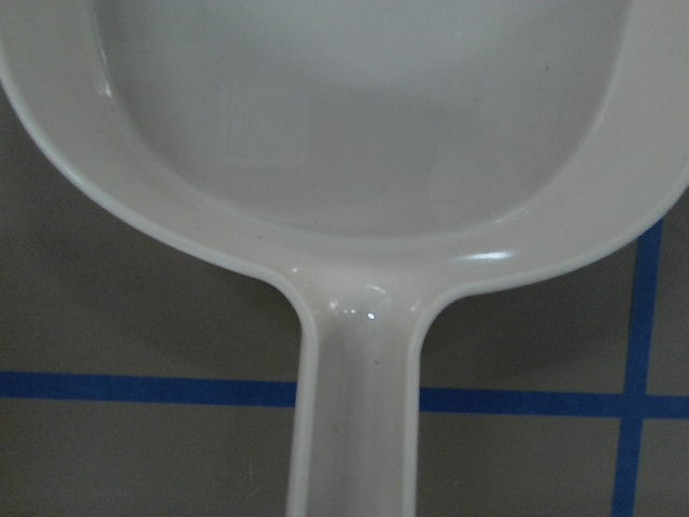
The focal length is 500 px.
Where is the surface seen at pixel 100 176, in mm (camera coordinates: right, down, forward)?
(-65, -23, 132)

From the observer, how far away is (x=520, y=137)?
0.631ft

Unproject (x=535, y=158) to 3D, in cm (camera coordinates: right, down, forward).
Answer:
(7.4, -4.0, 19.3)

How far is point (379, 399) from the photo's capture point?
0.444ft

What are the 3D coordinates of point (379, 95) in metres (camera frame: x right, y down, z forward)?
(0.013, -0.062, 0.186)

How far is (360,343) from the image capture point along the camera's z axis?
5.43 inches

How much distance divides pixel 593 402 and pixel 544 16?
153mm

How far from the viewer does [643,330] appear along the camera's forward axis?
0.203 metres

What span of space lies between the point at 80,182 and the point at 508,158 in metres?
0.147

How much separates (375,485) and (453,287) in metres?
0.057

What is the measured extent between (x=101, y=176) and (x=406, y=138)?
106mm

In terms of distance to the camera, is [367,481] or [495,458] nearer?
[367,481]

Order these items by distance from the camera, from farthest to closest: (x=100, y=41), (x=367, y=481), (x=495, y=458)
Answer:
(x=495, y=458), (x=100, y=41), (x=367, y=481)

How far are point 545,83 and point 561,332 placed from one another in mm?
97

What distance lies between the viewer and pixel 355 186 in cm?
18.7

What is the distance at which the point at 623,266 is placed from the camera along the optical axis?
0.658 ft

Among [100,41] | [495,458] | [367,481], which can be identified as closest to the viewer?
[367,481]

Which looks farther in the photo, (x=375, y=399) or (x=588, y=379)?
(x=588, y=379)

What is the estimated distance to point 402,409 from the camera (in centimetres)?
13.4

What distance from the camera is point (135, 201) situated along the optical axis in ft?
0.436

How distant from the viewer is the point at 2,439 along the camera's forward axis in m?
0.182

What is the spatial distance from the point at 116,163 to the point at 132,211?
1.76 inches
